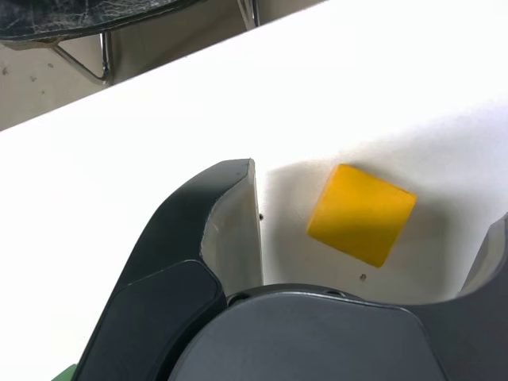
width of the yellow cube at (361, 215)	4.4 cm
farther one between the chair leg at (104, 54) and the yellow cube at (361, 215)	the chair leg
